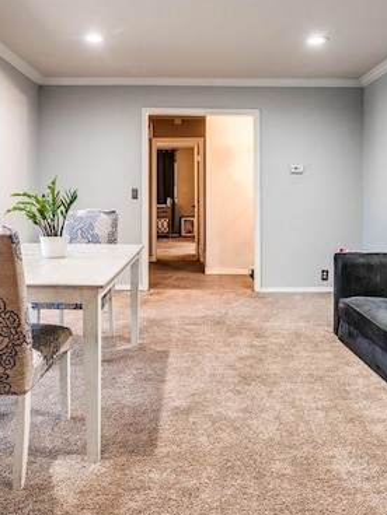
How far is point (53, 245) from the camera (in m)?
2.72
